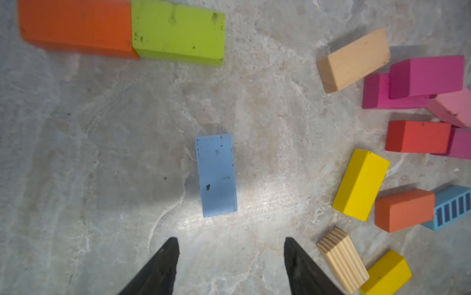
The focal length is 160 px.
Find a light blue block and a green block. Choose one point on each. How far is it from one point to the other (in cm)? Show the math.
Light blue block: at (216, 176), depth: about 12.8 cm
Green block: at (178, 33), depth: about 11.2 cm
Difference in the image plane: about 9.6 cm
Depth difference = 12.8 - 11.2 = 1.6 cm
Straight-line distance = sqrt(difference in the image plane^2 + depth difference^2) = sqrt(9.6^2 + 1.6^2) = 9.7 cm
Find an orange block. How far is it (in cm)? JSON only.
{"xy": [76, 25], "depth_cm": 10.2}
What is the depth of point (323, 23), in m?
0.146
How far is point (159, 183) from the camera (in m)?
0.135
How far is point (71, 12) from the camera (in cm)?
10.0
